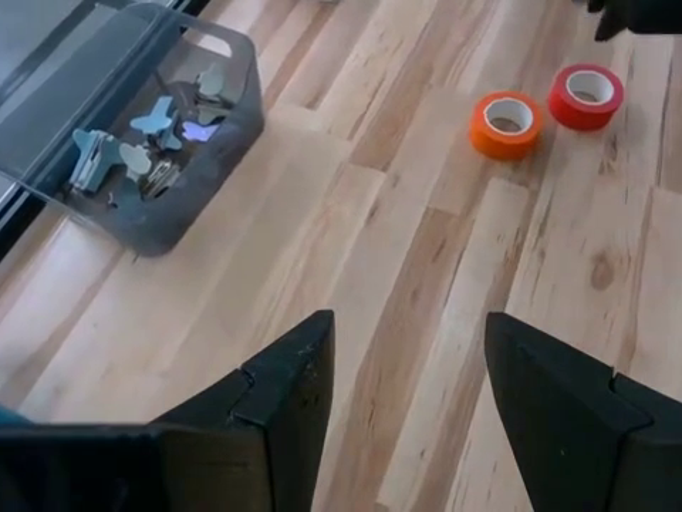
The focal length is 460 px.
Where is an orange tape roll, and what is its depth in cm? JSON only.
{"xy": [506, 121], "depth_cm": 42.6}
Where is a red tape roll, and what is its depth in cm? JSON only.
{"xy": [586, 94], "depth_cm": 43.6}
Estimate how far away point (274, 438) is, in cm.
6.0
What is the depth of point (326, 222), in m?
0.399
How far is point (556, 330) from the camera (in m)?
0.355
